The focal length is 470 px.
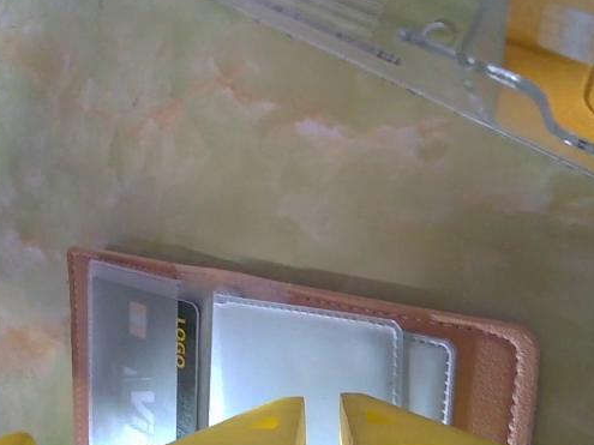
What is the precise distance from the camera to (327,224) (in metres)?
0.120

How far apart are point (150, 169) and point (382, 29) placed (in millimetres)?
90

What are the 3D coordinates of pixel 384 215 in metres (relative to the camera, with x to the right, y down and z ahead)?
(0.021, -0.002, 0.110)

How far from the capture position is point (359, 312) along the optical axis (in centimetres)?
11.4

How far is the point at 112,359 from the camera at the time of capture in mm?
161

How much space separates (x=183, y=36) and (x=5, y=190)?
13.1cm

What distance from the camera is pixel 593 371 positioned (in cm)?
8.6

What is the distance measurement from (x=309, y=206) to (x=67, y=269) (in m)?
0.121

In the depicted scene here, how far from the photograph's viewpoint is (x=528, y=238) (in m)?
0.092

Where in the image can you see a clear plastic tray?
(406, 28)

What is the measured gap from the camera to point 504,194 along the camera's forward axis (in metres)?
0.094

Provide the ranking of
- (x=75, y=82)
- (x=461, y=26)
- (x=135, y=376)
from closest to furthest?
(x=461, y=26) → (x=135, y=376) → (x=75, y=82)

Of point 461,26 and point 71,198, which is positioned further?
point 71,198

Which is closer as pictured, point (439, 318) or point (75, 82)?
point (439, 318)

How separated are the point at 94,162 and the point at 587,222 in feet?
0.533

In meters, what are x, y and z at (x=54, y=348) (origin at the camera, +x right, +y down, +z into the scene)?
(-0.103, 0.054, 0.200)

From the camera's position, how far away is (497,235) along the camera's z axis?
0.095 m

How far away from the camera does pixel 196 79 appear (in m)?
0.146
